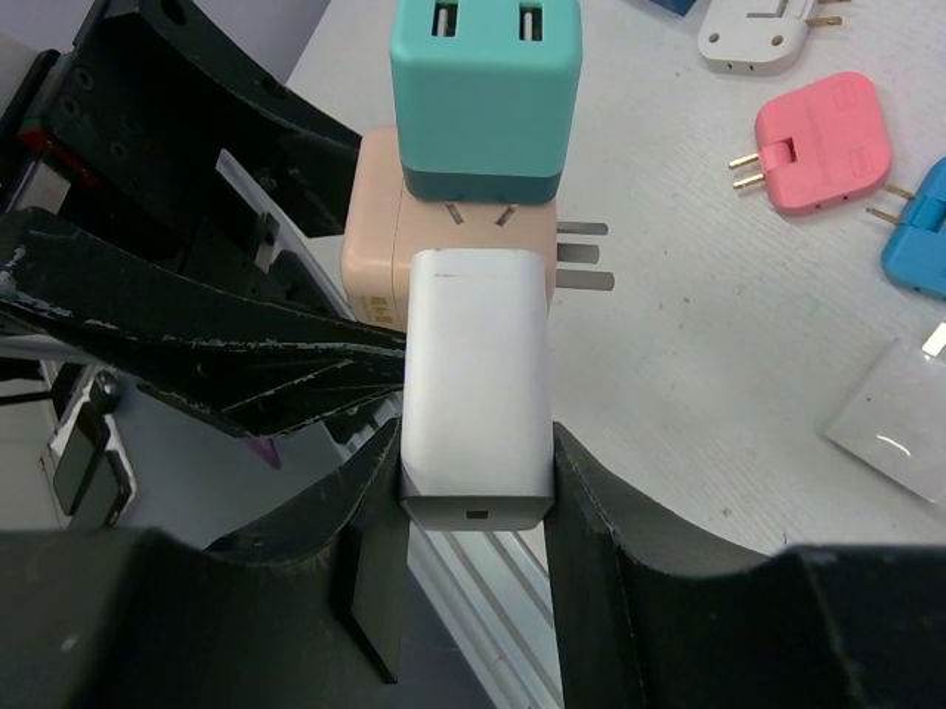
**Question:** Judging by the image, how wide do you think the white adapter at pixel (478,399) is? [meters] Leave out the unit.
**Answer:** 0.030

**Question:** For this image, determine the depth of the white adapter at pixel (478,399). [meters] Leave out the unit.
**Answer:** 0.116

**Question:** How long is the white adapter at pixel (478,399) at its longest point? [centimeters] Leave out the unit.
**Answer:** 6.1

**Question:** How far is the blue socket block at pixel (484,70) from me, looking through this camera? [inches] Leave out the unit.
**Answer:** 4.6

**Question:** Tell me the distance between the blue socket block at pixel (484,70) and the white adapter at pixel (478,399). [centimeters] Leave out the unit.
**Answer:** 6.6

